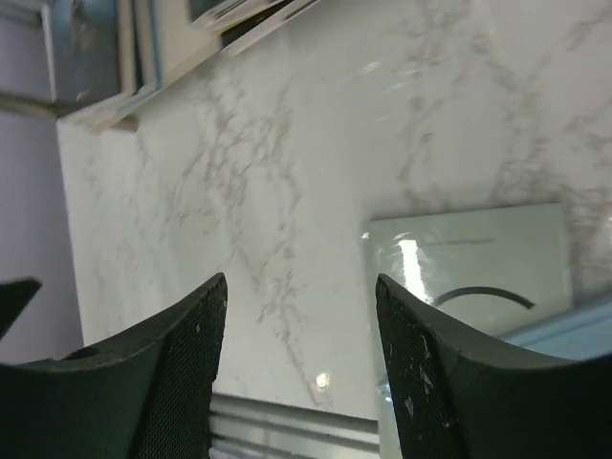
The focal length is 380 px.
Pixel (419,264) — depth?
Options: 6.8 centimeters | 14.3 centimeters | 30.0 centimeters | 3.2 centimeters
30.0 centimeters
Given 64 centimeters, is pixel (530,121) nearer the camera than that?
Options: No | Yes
Yes
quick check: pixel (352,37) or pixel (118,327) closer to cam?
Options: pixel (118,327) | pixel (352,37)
pixel (352,37)
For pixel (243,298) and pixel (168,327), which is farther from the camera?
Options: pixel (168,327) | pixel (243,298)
pixel (243,298)
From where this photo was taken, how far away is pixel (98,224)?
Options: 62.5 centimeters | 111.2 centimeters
62.5 centimeters
